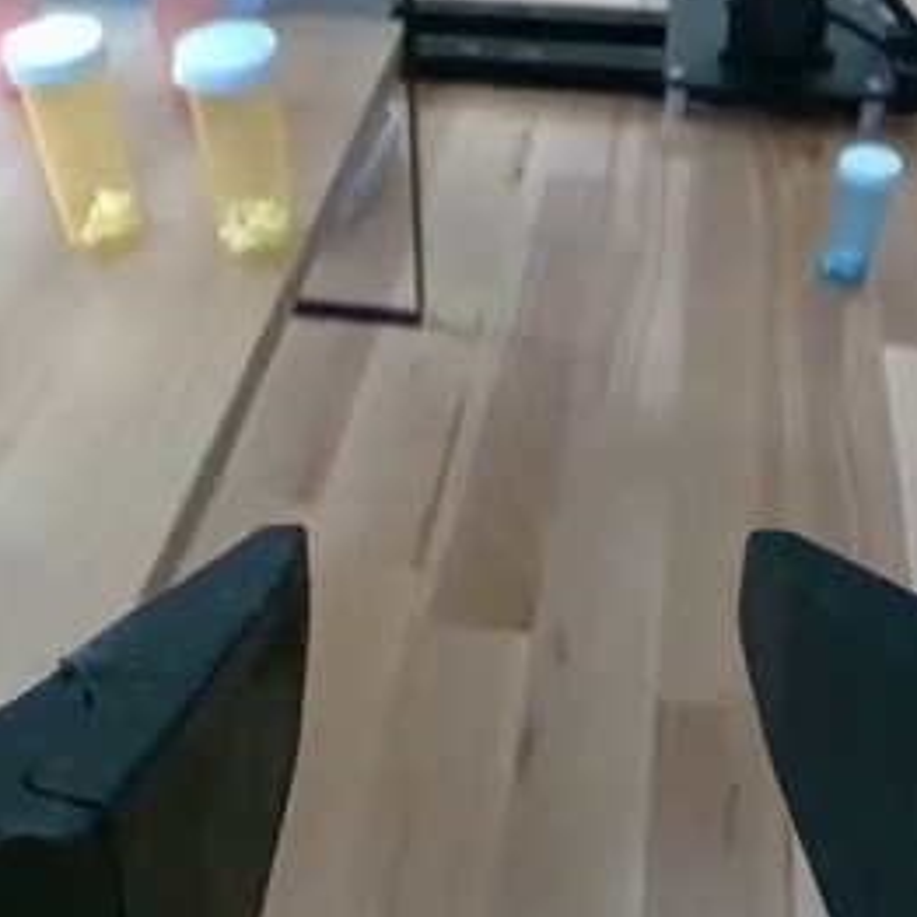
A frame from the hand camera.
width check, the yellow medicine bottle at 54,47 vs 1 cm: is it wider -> yes
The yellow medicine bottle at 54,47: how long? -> 6.3 cm
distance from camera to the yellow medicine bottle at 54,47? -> 29.2 cm
